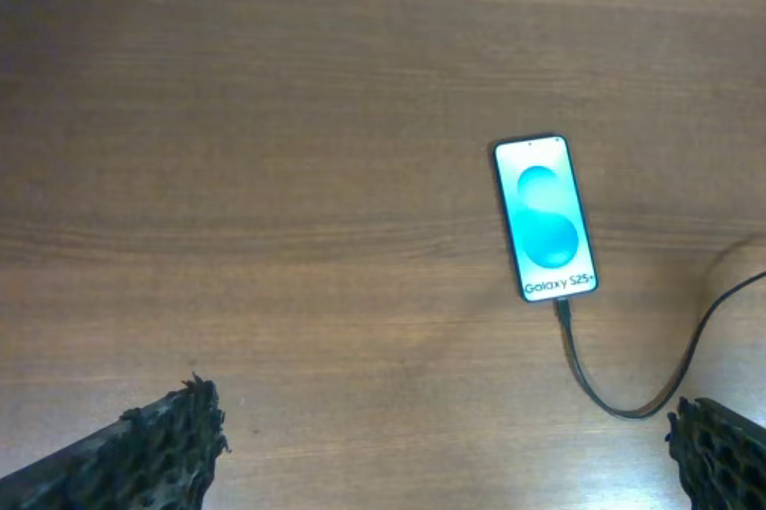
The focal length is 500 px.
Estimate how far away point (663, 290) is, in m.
0.493
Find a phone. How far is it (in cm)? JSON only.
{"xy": [532, 160], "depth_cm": 49.2}
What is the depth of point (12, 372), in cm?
41.3
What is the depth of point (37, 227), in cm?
43.5
